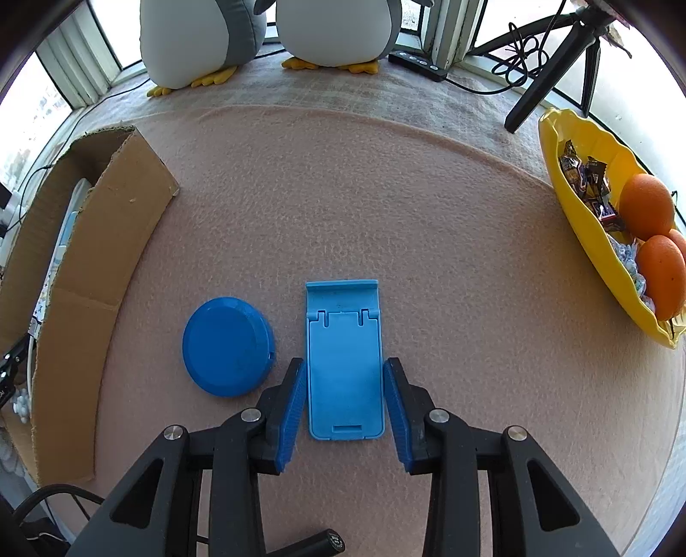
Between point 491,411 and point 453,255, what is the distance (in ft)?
0.296

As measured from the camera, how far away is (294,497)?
108 mm

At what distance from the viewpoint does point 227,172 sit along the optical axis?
0.159 meters

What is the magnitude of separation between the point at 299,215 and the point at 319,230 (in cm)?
1.6

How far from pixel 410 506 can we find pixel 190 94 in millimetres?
421

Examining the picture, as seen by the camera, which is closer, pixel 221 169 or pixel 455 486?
pixel 455 486

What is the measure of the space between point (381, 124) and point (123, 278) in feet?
0.699

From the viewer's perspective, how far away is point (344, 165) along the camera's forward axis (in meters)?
0.158

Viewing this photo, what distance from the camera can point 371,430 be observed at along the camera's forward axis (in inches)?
4.42

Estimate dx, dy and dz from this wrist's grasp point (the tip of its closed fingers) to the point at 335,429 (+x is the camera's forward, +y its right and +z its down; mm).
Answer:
(-16, -6, 25)

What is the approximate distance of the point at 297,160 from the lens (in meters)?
0.159

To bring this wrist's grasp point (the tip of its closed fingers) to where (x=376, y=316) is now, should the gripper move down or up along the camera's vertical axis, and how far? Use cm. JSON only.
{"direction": "up", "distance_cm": 2.8}

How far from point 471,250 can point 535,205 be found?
0.080 m

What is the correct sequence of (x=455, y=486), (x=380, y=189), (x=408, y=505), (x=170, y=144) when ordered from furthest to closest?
(x=170, y=144) → (x=380, y=189) → (x=408, y=505) → (x=455, y=486)

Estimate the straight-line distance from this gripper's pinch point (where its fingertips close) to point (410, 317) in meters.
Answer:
0.042

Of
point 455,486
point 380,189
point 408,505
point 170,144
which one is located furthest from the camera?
point 170,144

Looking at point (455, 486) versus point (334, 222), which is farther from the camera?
point (334, 222)

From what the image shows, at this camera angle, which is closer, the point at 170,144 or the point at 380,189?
the point at 380,189

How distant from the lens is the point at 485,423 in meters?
0.116

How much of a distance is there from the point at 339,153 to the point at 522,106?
0.601 feet

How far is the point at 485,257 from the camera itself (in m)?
0.140

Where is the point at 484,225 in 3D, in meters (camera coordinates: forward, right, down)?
(0.146, 0.088, -0.046)

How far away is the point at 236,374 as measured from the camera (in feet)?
0.368

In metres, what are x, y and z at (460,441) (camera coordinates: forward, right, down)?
(0.064, 0.034, 0.042)

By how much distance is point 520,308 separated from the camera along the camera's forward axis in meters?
0.132

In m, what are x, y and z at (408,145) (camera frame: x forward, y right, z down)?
(0.163, 0.046, -0.109)

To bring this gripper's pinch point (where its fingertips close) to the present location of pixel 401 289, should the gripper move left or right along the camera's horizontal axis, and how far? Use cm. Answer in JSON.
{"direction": "right", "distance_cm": 2.8}
